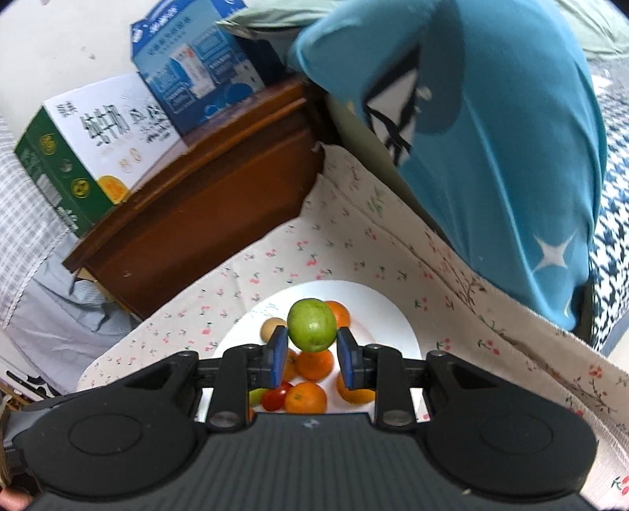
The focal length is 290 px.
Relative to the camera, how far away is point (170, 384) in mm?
67

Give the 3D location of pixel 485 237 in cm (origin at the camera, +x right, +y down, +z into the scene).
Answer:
(8.3, -1.3, 12.2)

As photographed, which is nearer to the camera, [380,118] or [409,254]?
[380,118]

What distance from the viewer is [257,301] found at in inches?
13.14

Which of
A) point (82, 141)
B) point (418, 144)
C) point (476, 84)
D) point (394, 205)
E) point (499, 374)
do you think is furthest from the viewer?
point (82, 141)

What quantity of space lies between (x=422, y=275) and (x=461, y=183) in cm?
12.1

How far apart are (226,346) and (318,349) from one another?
17.6 cm

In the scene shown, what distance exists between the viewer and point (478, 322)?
0.558ft

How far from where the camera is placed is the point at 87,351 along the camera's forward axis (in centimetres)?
55.8

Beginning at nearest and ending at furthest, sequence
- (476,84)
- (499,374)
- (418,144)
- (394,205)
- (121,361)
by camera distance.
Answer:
(476,84) < (418,144) < (499,374) < (394,205) < (121,361)

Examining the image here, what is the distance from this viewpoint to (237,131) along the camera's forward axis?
31.9cm

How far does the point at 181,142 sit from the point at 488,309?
509mm

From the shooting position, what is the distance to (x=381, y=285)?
10.57 inches

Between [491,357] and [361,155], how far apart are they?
225mm

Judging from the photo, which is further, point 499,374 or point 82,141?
point 82,141

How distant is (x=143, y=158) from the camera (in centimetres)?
42.8

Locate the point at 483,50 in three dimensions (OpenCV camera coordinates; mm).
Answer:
(57, -71, 65)

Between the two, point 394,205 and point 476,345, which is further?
point 394,205

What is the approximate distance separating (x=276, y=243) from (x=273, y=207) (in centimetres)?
5.6

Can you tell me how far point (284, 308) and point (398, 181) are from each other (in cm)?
16.4

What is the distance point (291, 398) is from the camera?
19.9cm

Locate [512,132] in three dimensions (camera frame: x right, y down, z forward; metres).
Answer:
(0.071, -0.046, 0.077)

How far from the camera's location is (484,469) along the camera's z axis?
0.036 m
